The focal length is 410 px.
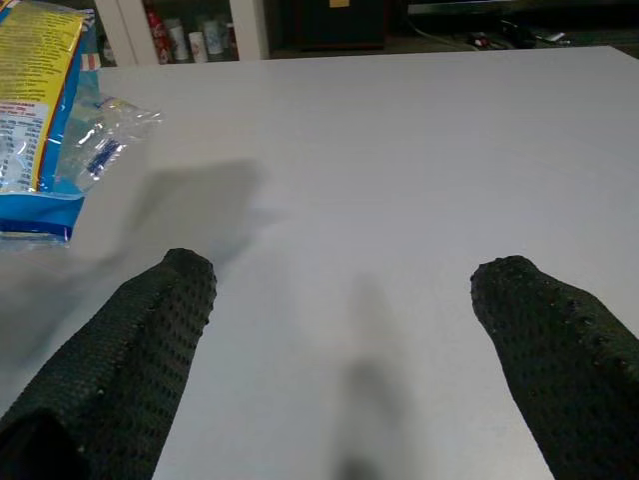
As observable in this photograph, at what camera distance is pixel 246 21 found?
98.4 centimetres

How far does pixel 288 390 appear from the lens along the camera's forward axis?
15.0 centimetres

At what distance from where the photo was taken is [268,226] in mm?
235

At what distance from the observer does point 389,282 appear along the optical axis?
0.19 m

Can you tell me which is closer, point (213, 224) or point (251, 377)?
point (251, 377)

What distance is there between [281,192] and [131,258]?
0.10 meters

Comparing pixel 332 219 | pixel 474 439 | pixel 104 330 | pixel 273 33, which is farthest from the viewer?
pixel 273 33

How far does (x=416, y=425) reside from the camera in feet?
0.45

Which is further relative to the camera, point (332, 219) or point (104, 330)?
point (332, 219)

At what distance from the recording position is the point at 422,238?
217 mm

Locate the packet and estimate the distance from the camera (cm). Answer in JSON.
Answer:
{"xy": [41, 111], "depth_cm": 16.5}

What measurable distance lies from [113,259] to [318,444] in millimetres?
151

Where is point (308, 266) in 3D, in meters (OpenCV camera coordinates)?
(-0.007, 0.014, 0.205)

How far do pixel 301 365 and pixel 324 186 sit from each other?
5.46 inches

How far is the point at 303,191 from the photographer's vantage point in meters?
0.26

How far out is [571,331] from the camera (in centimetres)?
6.7

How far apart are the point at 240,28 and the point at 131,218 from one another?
905mm

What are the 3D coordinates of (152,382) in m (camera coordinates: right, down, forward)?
(-0.029, 0.024, 0.068)
